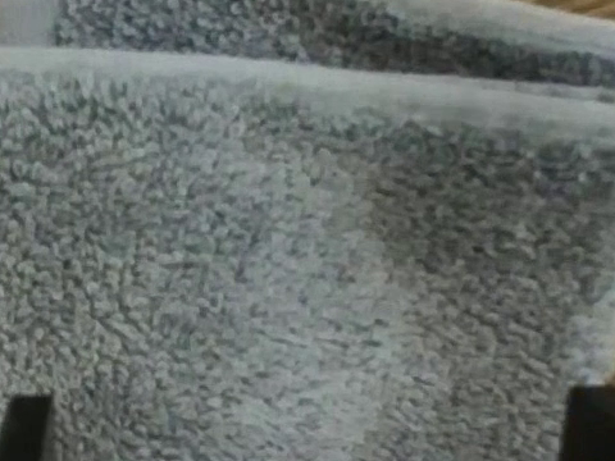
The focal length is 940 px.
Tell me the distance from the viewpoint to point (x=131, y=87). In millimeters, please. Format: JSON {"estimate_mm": 184}
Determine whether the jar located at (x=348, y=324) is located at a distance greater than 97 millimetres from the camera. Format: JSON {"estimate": null}
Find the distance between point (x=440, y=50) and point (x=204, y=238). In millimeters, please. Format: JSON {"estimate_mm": 60}
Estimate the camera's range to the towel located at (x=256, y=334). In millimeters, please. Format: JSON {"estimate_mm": 206}
